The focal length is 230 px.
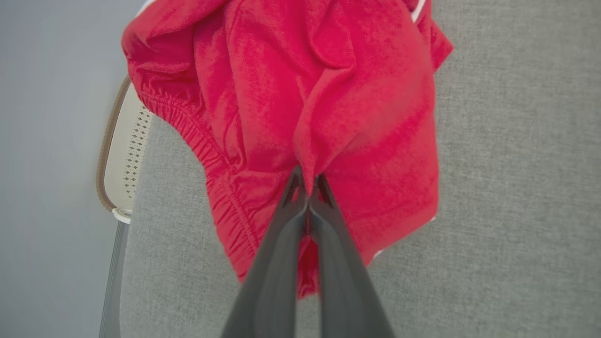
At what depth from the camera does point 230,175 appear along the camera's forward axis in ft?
0.457

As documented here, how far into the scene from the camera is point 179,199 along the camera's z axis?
15.6 centimetres

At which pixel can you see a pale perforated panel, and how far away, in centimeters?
(125, 150), 44.0 centimeters

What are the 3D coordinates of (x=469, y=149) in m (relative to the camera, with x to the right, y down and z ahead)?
(0.088, -0.007, 0.117)

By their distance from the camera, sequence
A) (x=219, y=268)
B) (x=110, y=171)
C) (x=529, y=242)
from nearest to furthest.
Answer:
1. (x=529, y=242)
2. (x=219, y=268)
3. (x=110, y=171)

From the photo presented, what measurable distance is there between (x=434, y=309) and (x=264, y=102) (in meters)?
0.135

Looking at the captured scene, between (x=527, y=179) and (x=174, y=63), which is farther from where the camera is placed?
(x=174, y=63)

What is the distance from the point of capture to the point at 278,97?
0.397ft

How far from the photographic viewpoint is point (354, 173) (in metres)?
0.117

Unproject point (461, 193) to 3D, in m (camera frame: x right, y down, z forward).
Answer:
(0.082, 0.016, 0.114)

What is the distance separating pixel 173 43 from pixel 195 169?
0.079 meters

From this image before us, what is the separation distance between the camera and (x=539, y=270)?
10.3 cm

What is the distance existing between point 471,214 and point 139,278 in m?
0.213

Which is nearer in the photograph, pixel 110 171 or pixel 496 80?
pixel 496 80

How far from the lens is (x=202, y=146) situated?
6.03 inches

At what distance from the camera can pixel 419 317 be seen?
11.1cm

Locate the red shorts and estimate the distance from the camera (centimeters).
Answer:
(290, 94), 12.2 centimeters

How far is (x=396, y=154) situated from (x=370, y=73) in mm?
43

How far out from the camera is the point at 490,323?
0.104 meters
